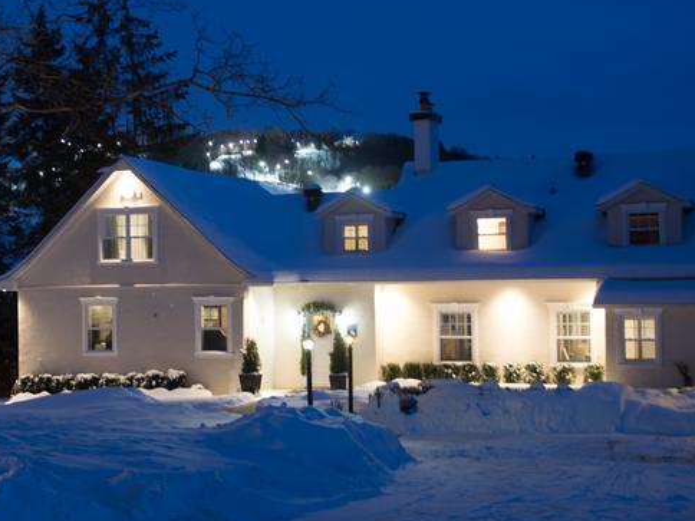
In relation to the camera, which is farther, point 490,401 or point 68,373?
point 68,373

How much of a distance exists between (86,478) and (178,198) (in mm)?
19113

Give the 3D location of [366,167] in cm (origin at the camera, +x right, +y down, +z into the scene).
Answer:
(103, -510, 6231)

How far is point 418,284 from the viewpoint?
2992 cm

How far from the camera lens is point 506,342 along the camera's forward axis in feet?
95.3

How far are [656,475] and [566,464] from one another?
1.63 meters

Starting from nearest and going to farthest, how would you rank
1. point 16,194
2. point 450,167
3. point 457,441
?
point 457,441 → point 450,167 → point 16,194

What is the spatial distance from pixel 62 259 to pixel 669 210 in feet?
52.8

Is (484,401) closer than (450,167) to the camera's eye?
Yes

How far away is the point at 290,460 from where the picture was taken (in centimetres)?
1421

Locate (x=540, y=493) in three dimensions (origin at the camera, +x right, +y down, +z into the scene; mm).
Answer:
(2285, 2767, 13820)

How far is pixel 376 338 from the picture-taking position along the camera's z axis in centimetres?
2995

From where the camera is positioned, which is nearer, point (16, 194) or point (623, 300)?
point (623, 300)

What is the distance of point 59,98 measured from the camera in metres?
10.4

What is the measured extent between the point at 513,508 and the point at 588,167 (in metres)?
21.3

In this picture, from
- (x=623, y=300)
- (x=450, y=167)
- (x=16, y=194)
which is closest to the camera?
(x=623, y=300)

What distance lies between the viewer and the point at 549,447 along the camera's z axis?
1876cm

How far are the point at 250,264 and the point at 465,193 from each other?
7107mm

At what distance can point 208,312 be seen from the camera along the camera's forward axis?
1181 inches

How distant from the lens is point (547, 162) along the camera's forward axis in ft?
111

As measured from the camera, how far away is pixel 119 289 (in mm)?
30615

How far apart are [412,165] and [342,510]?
23696mm

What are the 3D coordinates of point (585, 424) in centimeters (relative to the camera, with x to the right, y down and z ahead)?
(431, 298, 2120)
